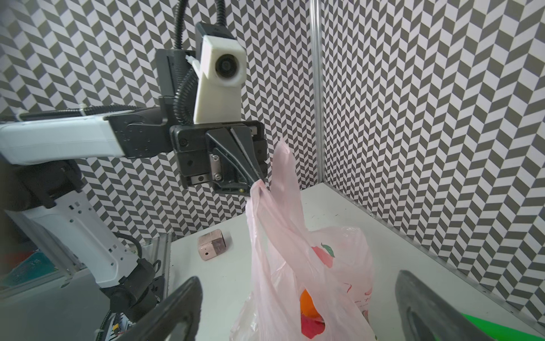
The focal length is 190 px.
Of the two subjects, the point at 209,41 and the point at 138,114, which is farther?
the point at 138,114

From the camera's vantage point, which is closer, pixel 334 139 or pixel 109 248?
pixel 109 248

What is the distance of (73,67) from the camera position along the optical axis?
0.502 meters

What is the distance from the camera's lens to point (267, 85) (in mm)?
742

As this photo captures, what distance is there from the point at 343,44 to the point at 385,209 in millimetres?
566

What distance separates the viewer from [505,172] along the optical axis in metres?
0.382

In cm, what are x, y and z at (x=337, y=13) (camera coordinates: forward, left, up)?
(65.0, -15.9, 52.7)

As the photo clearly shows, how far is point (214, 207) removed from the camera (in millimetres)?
798

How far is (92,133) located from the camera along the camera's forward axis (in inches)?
10.10

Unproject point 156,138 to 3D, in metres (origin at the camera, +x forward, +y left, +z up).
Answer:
(0.250, 0.177, 0.048)

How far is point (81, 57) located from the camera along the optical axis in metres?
0.501

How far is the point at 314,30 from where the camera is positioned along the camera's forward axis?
73.8cm

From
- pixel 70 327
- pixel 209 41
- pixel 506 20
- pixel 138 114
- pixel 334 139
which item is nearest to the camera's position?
pixel 209 41

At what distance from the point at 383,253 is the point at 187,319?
629mm

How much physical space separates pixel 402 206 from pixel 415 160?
15.6cm

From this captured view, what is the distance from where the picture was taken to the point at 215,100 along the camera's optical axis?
0.189 meters

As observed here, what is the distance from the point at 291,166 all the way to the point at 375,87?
0.539 m

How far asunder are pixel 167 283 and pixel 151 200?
0.290m

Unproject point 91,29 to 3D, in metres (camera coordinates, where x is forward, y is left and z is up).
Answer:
(0.492, 0.512, 0.359)

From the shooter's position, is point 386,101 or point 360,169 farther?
point 360,169

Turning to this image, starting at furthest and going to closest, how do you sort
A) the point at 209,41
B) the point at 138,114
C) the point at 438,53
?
the point at 438,53 → the point at 138,114 → the point at 209,41

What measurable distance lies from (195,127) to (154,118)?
10.9 cm

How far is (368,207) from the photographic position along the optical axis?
29.87 inches
